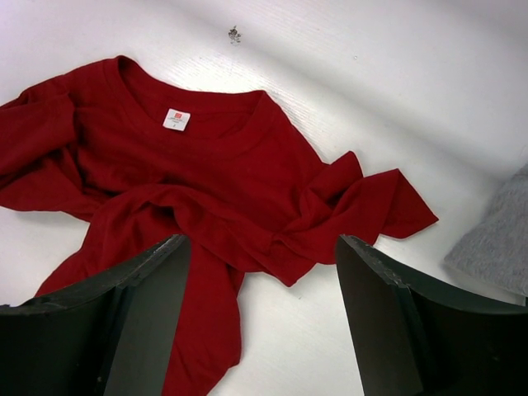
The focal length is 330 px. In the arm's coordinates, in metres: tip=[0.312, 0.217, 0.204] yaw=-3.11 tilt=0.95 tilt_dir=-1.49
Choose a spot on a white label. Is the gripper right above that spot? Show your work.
White label: at (176, 120)
Going straight down, the gripper lands at: (274, 235)
Gap right in the picture ≈ -0.112 m
Gap up in the picture ≈ 0.129 m
Picture right, in the arm's axes = (cos(yaw), sin(yaw)) = (cos(-3.11), sin(-3.11)) = (-1.000, -0.032)
Picture up, in the arm's axes = (-sin(yaw), cos(yaw)) = (0.032, -1.000)
Move = gap right · picture right + gap up · picture up = -0.112 · (-1.000, -0.032) + 0.129 · (0.032, -1.000) = (0.116, -0.125) m
Goal = tip + move = (0.312, 0.217) + (0.116, -0.125) = (0.428, 0.092) m
Length of the move = √(0.116² + (-0.125)²) = 0.171 m
Lined up (within 0.02 m)? 0.171 ≥ 0.02, so no
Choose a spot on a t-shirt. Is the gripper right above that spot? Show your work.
T-shirt: at (151, 160)
Going straight down, the gripper lands at: (274, 235)
Gap right in the picture ≈ -0.132 m
Gap up in the picture ≈ 0.078 m
Picture right, in the arm's axes = (cos(yaw), sin(yaw)) = (cos(-3.11), sin(-3.11)) = (-1.000, -0.032)
Picture up, in the arm's axes = (-sin(yaw), cos(yaw)) = (0.032, -1.000)
Move = gap right · picture right + gap up · picture up = -0.132 · (-1.000, -0.032) + 0.078 · (0.032, -1.000) = (0.134, -0.074) m
Goal = tip + move = (0.312, 0.217) + (0.134, -0.074) = (0.446, 0.143) m
Length of the move = √(0.134² + (-0.074)²) = 0.153 m
Lined up (within 0.02 m)? 0.153 ≥ 0.02, so no
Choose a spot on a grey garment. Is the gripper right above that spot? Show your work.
Grey garment: at (490, 253)
Going straight down, the gripper lands at: (274, 235)
Gap right in the picture ≈ 0.185 m
Gap up in the picture ≈ -0.016 m
Picture right, in the arm's axes = (cos(yaw), sin(yaw)) = (cos(-3.11), sin(-3.11)) = (-1.000, -0.032)
Picture up, in the arm's axes = (-sin(yaw), cos(yaw)) = (0.032, -1.000)
Move = gap right · picture right + gap up · picture up = 0.185 · (-1.000, -0.032) + (-0.016) · (0.032, -1.000) = (-0.186, 0.010) m
Goal = tip + move = (0.312, 0.217) + (-0.186, 0.010) = (0.126, 0.227) m
Length of the move = √((-0.186)² + 0.010²) = 0.186 m
Lined up (within 0.02 m)? 0.186 ≥ 0.02, so no
